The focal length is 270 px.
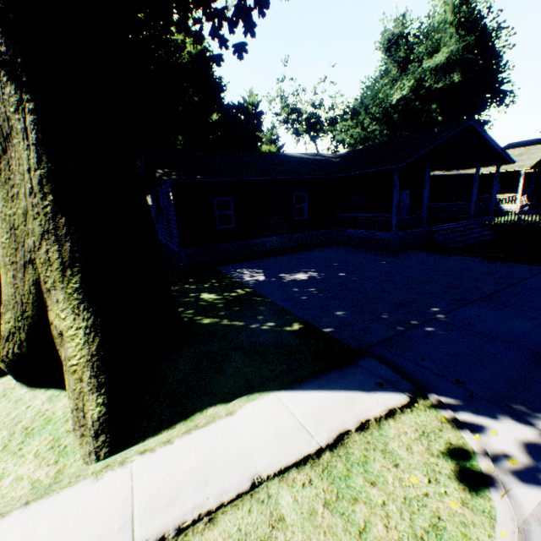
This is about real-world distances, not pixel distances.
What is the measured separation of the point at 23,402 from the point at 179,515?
13.5 feet

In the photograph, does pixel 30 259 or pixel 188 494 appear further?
pixel 30 259

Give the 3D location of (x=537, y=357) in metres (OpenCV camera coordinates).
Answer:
(4.97, 1.63, 5.04)

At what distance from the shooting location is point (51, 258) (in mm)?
4547

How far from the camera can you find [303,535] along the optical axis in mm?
2617

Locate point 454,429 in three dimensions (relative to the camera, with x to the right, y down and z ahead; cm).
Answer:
(247, 214, 363)

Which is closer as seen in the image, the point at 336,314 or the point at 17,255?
the point at 17,255

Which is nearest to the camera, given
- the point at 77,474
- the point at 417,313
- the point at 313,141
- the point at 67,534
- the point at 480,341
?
the point at 67,534

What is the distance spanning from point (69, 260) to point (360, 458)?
521 centimetres

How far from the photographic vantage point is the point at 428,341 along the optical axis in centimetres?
593

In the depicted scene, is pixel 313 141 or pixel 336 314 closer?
pixel 336 314

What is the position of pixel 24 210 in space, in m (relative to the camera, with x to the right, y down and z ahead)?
(-4.30, -1.06, 4.73)

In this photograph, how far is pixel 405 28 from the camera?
38.5m

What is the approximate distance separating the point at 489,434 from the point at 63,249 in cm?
689

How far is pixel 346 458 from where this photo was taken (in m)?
3.35

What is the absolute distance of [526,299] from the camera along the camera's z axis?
7.62 metres

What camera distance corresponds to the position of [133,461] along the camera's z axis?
11.6ft

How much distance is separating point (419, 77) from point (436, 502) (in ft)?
149

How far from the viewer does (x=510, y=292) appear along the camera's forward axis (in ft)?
27.2

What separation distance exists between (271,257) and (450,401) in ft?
40.4

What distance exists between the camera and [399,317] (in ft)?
23.6

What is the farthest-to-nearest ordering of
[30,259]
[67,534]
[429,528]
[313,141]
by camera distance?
[313,141], [30,259], [67,534], [429,528]

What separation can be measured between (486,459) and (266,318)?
5.33m
